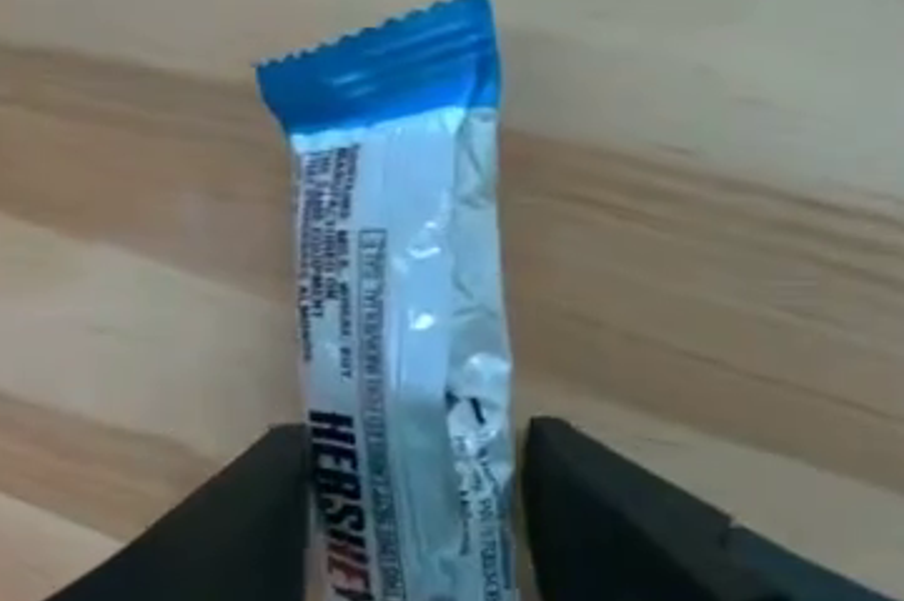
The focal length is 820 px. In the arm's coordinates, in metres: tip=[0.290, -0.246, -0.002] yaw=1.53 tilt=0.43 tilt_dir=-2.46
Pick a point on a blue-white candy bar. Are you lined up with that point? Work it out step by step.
Blue-white candy bar: pixel (394, 369)
Where the gripper would land: (429, 455)
Error right in the image ≈ -0.001 m
Error up in the image ≈ 0.014 m
Image right, in the arm's axes = (cos(yaw), sin(yaw)) = (cos(1.53), sin(1.53)) = (0.041, 0.999)
Image up, in the arm's axes = (-sin(yaw), cos(yaw)) = (-0.999, 0.041)
Move = error right * image right + error up * image up = -0.001 * (0.041, 0.999) + 0.014 * (-0.999, 0.041) = (-0.014, 0.000) m
New position = tip + move = (0.290, -0.246) + (-0.014, 0.000) = (0.276, -0.246) m
Length of the move = sqrt((-0.014)^2 + 0.000^2) = 0.014 m
Lined up (within 0.02 m)? 0.014 < 0.02, so yes
